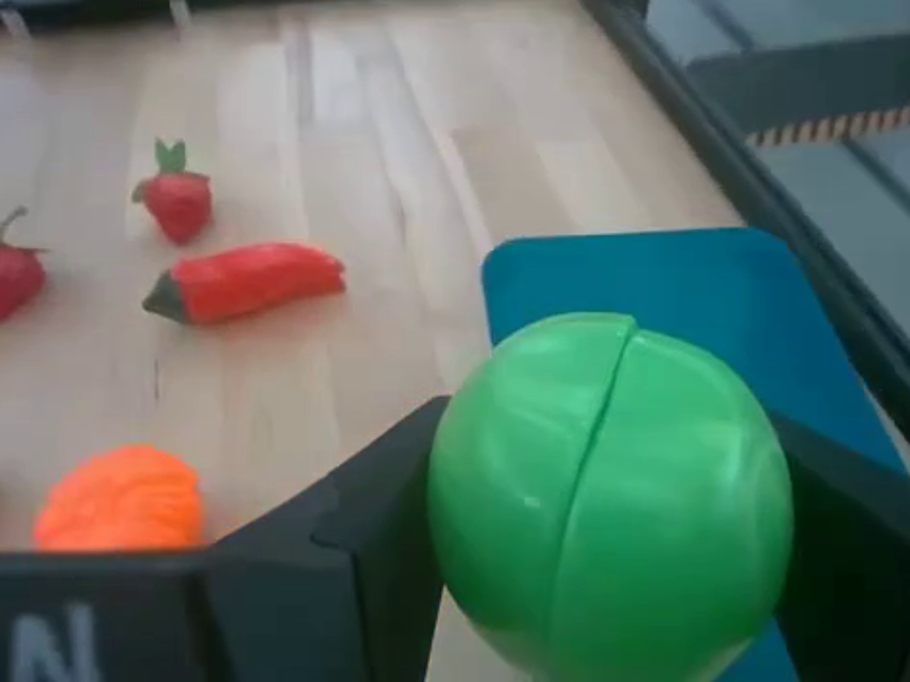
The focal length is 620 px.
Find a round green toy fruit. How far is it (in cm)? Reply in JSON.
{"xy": [612, 511], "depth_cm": 6.8}
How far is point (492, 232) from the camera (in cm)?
35.0
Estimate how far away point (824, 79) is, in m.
2.170
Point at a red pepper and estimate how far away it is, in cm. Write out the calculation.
Position in the image: (243, 280)
Edges: (142, 303), (338, 260)
Apparent size = sqrt((338 - 142)^2 + (303 - 260)^2) = 201 px
Actual size ≈ 8.8 cm
Distance = focal length * actual size / apparent size = 620 * 8.8 / 201 = 27.1 cm
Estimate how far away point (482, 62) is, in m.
0.458
